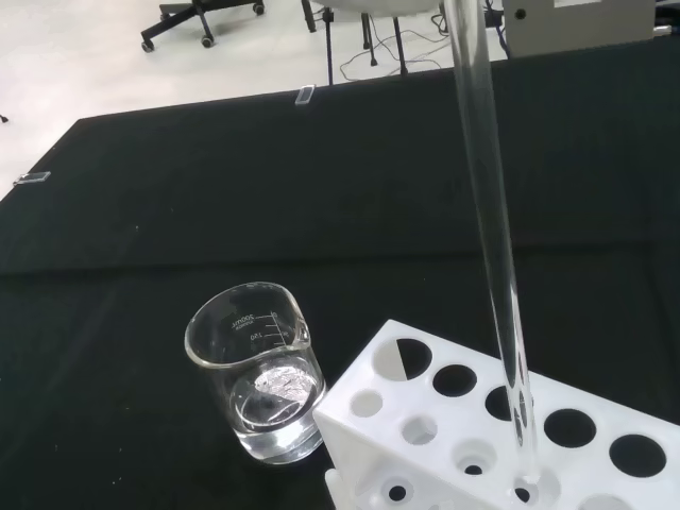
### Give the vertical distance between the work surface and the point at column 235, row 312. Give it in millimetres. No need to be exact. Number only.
82

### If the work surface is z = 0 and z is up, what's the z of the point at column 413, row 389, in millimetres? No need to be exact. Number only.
90

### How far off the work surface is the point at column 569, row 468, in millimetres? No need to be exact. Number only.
89

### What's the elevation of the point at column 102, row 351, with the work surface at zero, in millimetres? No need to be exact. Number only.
0

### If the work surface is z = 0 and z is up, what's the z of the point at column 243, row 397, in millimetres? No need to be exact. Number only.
64

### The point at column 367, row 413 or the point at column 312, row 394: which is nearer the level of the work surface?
point at column 312, row 394

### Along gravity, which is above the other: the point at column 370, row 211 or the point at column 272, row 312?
point at column 272, row 312

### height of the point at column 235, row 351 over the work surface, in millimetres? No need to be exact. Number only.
55

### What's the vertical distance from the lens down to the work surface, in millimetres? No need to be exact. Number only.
344

